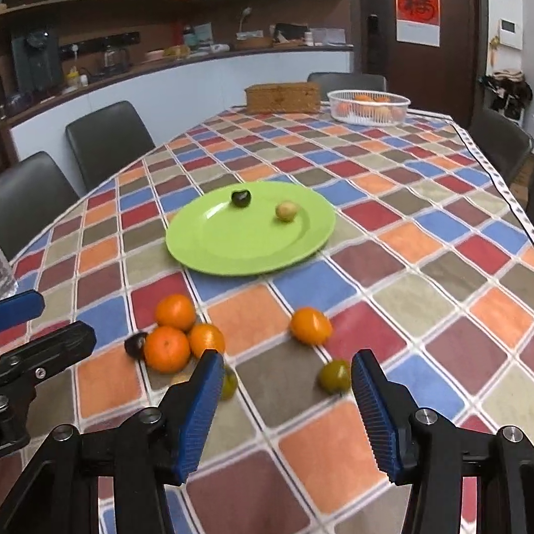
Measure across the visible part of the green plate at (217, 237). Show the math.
True span ≈ 21.6 cm
Edges: (166, 236), (335, 221)
Span in pixels = √((335 - 166)² + (236 - 221)²) = 170 px
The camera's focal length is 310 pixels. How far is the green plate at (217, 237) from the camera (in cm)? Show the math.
Depth = focal length × true span / span in pixels = 310 × 21.6 / 170 = 39.4 cm
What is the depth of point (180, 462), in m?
0.064
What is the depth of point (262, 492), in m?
0.172
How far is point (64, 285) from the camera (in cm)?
34.9
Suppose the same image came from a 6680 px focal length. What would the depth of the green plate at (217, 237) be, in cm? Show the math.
Depth = focal length × true span / span in pixels = 6680 × 21.6 / 170 = 848.8 cm
